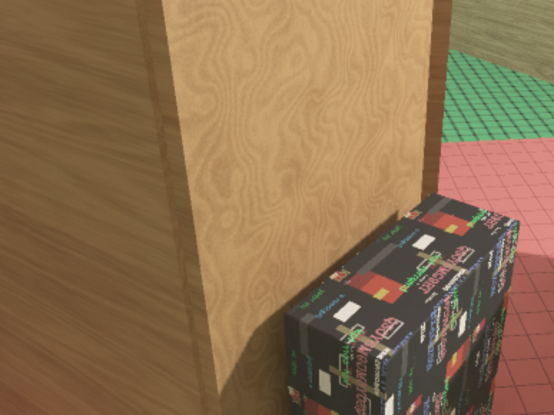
Operator: What is the direct line distance between point (534, 129) and the box at (398, 381)?
A: 748.6 cm
B: 423.1 cm
C: 1324.6 cm
D: 239.1 cm
Robot: D
Operator: What is the direct line distance between point (235, 113) and point (308, 249)?
A: 4.8 cm
B: 1.1 cm
C: 10.0 cm
D: 2.3 cm
Robot: C
Operator: What is the direct line distance between point (367, 241) and point (451, 314)?
A: 4.5 cm
B: 24.4 cm
C: 13.9 cm
D: 7.9 cm
Robot: D
Operator: What is the direct line distance between point (80, 65) and point (464, 299)?
A: 12.4 cm
B: 21.3 cm
Robot: B
